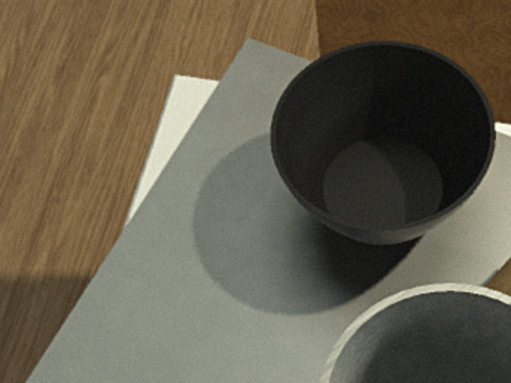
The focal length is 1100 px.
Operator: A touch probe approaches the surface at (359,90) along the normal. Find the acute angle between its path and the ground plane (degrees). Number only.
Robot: 22
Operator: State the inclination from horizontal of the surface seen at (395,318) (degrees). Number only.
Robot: 88
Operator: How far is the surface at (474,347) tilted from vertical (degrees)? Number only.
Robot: 2
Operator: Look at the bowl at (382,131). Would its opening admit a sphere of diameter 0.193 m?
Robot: No
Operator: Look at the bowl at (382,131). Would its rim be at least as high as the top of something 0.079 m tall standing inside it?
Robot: No
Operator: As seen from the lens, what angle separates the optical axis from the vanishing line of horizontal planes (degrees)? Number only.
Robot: 59
